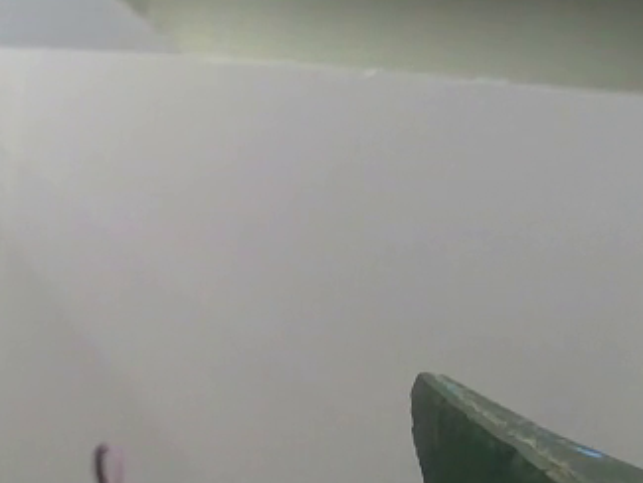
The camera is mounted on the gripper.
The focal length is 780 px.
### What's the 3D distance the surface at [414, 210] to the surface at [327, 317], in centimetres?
Roughly 14.5 centimetres

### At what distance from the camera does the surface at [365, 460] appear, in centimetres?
Roughly 84.7 centimetres

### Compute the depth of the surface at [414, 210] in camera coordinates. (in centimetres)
Roughly 84.3 centimetres

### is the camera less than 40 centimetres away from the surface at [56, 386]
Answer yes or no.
No

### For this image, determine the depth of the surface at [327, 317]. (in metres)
Roughly 0.855 metres

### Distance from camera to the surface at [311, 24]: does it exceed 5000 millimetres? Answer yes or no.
No

